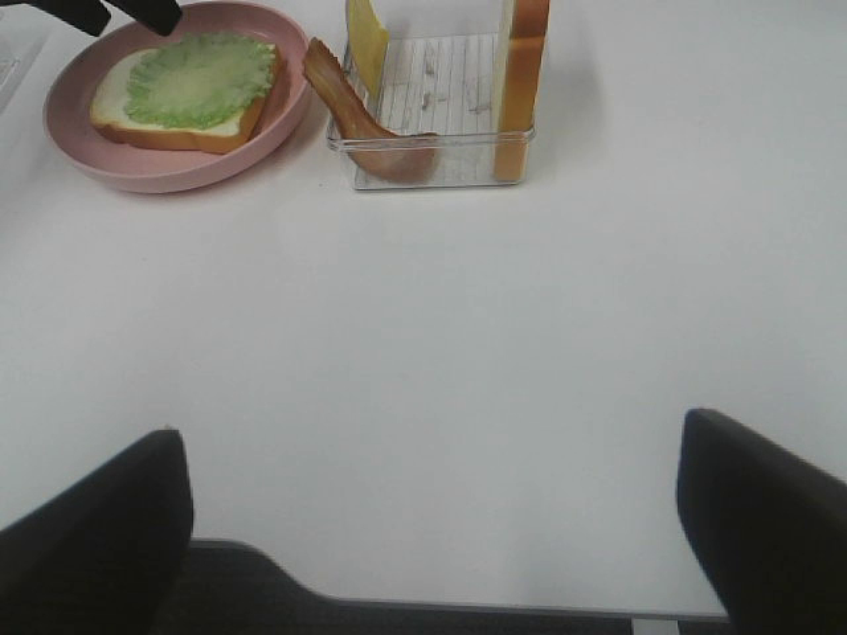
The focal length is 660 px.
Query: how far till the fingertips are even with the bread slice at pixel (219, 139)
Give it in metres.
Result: The bread slice at pixel (219, 139) is 0.380 m ahead.
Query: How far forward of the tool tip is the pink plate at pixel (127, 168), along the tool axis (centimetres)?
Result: 39.0 cm forward.
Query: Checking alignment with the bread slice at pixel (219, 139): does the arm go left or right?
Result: My answer: left.
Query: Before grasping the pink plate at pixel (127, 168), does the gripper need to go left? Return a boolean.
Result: true
